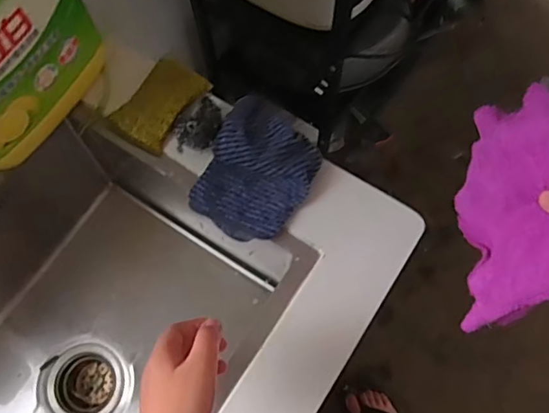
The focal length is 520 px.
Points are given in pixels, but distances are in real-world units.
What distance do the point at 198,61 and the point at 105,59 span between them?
43.0 cm

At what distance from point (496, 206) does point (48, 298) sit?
760 millimetres

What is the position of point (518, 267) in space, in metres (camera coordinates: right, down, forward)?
(0.189, 0.047, 0.405)

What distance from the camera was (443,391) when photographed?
1183 millimetres

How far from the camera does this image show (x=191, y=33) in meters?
1.040

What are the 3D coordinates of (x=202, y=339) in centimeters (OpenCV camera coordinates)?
(-5.6, 10.3, 40.3)

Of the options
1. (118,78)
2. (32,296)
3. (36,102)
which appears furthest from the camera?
(32,296)

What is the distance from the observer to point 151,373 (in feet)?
1.279

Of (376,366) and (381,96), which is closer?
(376,366)

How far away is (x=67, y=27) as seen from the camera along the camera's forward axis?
0.567 meters

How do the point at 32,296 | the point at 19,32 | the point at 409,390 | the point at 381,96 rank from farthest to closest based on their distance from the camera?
the point at 381,96
the point at 409,390
the point at 32,296
the point at 19,32

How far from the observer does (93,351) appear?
73.5 cm

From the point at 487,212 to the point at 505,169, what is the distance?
0.214 ft

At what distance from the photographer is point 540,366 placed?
1.238 meters

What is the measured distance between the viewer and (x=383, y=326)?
123.1 centimetres

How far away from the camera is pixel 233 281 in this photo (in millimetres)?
753

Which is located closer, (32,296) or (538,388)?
(32,296)

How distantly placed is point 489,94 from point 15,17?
1.494 m

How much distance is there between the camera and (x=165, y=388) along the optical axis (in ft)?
1.231

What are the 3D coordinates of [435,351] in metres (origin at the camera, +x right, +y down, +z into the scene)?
(0.374, 0.337, 1.211)

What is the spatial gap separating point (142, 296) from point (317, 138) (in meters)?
0.477

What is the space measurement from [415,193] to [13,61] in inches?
43.53

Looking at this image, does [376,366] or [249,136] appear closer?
[249,136]
